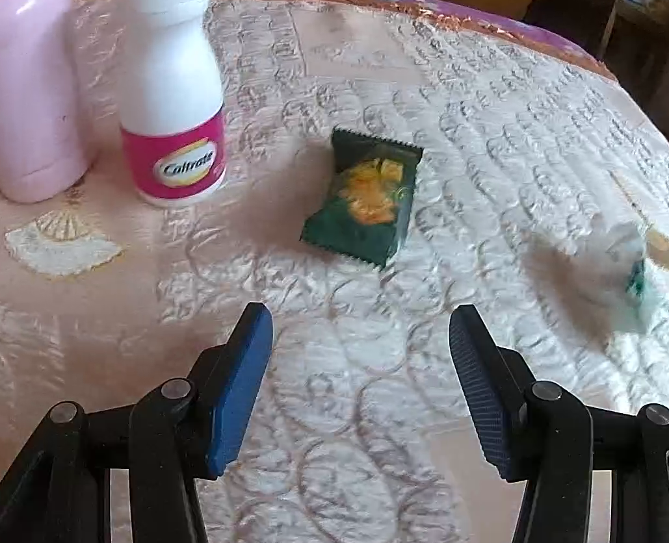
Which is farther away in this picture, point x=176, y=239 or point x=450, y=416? Point x=176, y=239
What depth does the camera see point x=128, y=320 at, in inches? 5.7 inches
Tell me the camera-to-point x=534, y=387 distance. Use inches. 3.0 inches
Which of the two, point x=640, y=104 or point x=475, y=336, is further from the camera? Point x=640, y=104
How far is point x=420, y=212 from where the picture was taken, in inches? 8.0 inches
